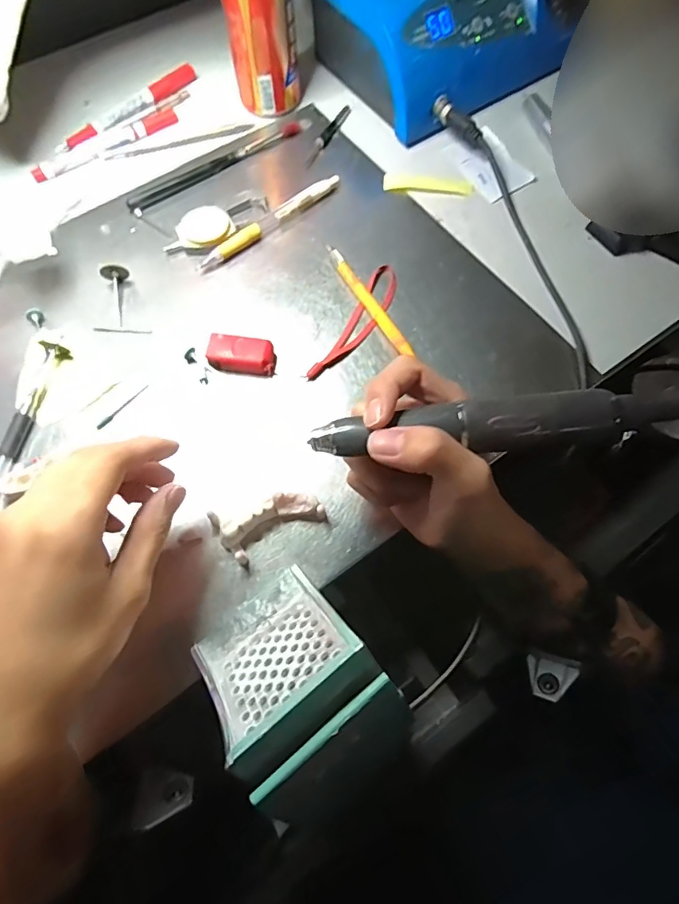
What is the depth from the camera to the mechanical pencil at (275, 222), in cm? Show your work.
Edge pixels: (199, 267), (339, 176)
True size across the view ~ 13.4 cm
Size in pixels = sqrt((339 - 199)**2 + (267 - 176)**2) = 167 px
Focal length ~ 490 px
Depth = focal length * true size / size in pixels = 490 * 13.4 / 167 = 39.3 cm
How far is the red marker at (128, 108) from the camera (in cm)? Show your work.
Edge pixels: (64, 150), (194, 68)
True size across the view ~ 14.1 cm
Size in pixels = sqrt((194 - 64)**2 + (150 - 68)**2) = 154 px
Depth = focal length * true size / size in pixels = 490 * 14.1 / 154 = 44.9 cm
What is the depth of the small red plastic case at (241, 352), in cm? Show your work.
Edge pixels: (205, 351), (276, 360)
True size across the view ~ 4.9 cm
Size in pixels = sqrt((276 - 205)**2 + (360 - 351)**2) = 72 px
Depth = focal length * true size / size in pixels = 490 * 4.9 / 72 = 33.3 cm
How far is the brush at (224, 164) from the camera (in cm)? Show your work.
Edge pixels: (130, 211), (309, 120)
True size across the view ~ 17.5 cm
Size in pixels = sqrt((309 - 130)**2 + (211 - 120)**2) = 201 px
Depth = focal length * true size / size in pixels = 490 * 17.5 / 201 = 42.7 cm
